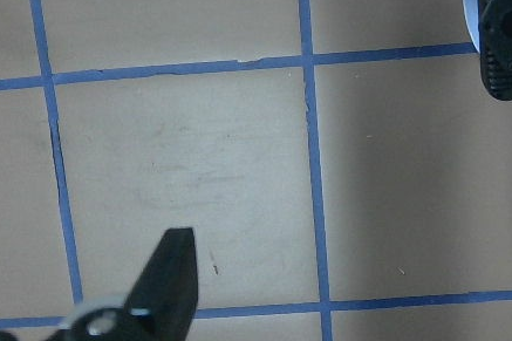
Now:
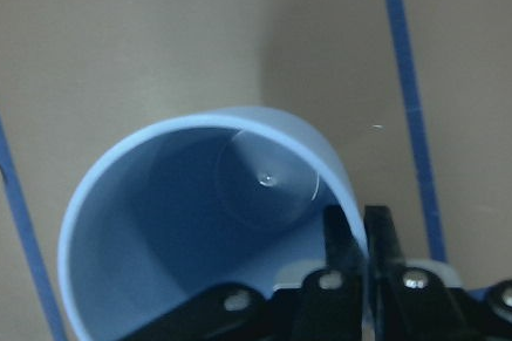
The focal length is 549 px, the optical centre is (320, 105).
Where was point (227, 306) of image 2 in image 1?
on the gripper
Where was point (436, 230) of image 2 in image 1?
[308, 7]
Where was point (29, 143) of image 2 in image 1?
out of view
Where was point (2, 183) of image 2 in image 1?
out of view
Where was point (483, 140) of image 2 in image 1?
out of view
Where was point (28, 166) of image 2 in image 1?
out of view
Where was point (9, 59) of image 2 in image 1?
out of view
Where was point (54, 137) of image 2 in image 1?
out of view
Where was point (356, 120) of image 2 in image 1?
out of view
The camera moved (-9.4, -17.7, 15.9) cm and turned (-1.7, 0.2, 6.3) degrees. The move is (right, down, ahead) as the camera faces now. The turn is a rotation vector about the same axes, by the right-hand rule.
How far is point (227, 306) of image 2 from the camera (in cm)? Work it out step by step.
Same point in image 1: it moves with the camera, so can't triangulate
Estimated depth ≈ 10.3 cm
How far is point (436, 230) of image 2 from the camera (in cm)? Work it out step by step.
Same point in image 1: (308, 7)
Lens distortion: small
Without the rotation = (308, 7) rotated by (1.7, -0.2, -6.3) degrees = (294, -8)
Shift in y = -8 − 230 = -238 px
Pixels from centre = -8 − 105 = -113 px
Depth = (focal length × move down − pixels from centre × move ahead) ÷ shift = (549 × (-17.7) − (-113) × 15.9) ÷ (-238) = (-9717.3 − (-1796.7)) ÷ (-238) = -7920.6 ÷ (-238) = 33.3 cm
